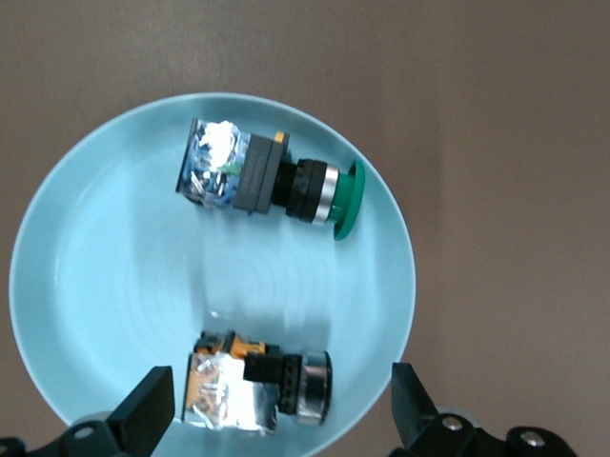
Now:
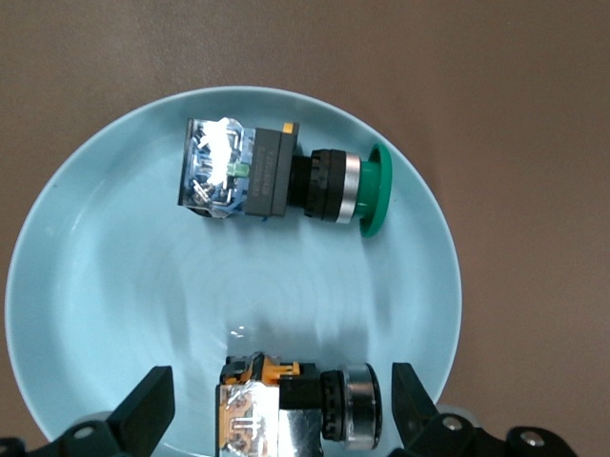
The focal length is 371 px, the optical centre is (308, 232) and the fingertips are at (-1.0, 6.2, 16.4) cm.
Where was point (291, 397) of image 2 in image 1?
[254, 371]
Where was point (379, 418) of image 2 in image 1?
[328, 399]
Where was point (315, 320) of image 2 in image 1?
[284, 308]
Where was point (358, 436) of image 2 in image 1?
[308, 412]
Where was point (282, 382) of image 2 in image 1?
[248, 357]
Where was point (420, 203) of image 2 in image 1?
[388, 216]
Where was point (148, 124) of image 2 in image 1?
[157, 117]
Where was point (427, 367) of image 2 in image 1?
[378, 361]
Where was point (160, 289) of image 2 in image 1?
[151, 265]
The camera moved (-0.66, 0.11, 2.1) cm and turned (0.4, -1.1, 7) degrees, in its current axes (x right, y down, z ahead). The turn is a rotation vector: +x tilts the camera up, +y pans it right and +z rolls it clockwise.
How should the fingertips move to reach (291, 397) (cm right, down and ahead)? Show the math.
Same point in image 1: (254, 371)
Lens distortion: small
With the camera's turn undone = (254, 371) rotated by (-0.4, 1.1, -7) degrees = (279, 379)
Parallax in y = 379 - 397 = -18 px
Pixels from centre = 379 - 232 = 147 px
Depth = (focal length * move down - pixels from centre * move ahead) / parallax = (371 * 0.11 - 147 * 2.1) / (-18) = (40.81 - 308.7) / (-18) = -267.89 / (-18) = 14.9 cm
Right of the camera = (x - centre x) * depth / focal length = (291 - 308) * 14.9 / 371 = -0.7 cm
Down from the camera = (y - centre y) * depth / focal length = (397 - 232) * 14.9 / 371 = 6.6 cm
From the fingertips = (right, down, depth) - fingertips = (-0.7, 6.6, 14.9) - (-1.0, 6.2, 16.4) = (0.3, 0.4, -1.5) cm
If I closed now, would that point be between the fingertips? yes
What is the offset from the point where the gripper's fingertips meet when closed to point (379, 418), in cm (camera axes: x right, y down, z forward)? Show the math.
Same point in image 1: (328, 399)
Lens distortion: small
With the camera's turn undone = (328, 399) rotated by (-0.4, 1.1, -7) degrees = (356, 398)
Parallax in x = 356 - 379 = -23 px
Pixels from centre = 356 - 308 = 48 px
Depth = (focal length * move right - pixels from centre * move ahead) / parallax = (371 * (-0.66) - 48 * 2.1) / (-23) = (-244.86 - 100.8) / (-23) = -345.66 / (-23) = 15.0 cm
Right of the camera = (x - centre x) * depth / focal length = (379 - 308) * 15.0 / 371 = 2.9 cm
Down from the camera = (y - centre y) * depth / focal length = (418 - 232) * 15.0 / 371 = 7.5 cm
From the fingertips = (right, down, depth) - fingertips = (2.9, 7.5, 15.0) - (-1.0, 6.2, 16.4) = (3.9, 1.3, -1.4) cm
If I closed now, would that point be between the fingertips? maybe
